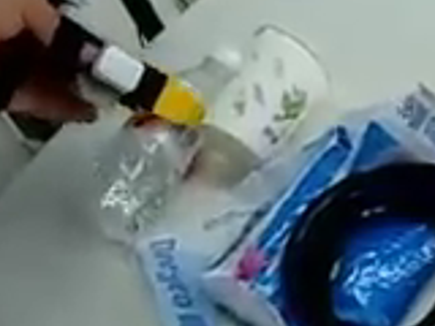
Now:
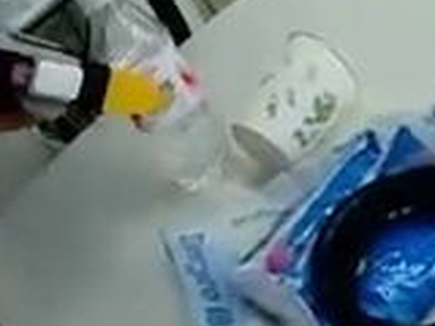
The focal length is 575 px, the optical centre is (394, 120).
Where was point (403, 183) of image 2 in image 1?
[376, 181]
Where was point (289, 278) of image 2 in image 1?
[259, 284]
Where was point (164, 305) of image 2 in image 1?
[139, 312]
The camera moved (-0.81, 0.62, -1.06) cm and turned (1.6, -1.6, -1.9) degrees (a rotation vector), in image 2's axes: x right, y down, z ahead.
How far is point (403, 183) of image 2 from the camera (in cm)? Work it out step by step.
Match in image 1: (376, 181)
Lens distortion: small
Corrected for the turn = (376, 181) rotated by (-1.6, 1.6, 1.9) degrees = (390, 197)
Shift in y = 197 - 183 = 14 px
Pixels from centre = 197 - 120 = 77 px
Depth = (focal length × move down - pixels from centre × move ahead) / shift = (575 × 0.62 - 77 × (-1.06)) / 14 = (356.5 - (-81.62)) / 14 = 438.12 / 14 = 31.3 cm
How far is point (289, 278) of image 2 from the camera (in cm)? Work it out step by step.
Match in image 1: (259, 284)
Lens distortion: too large to triangulate
Estimated depth ≈ 27.1 cm
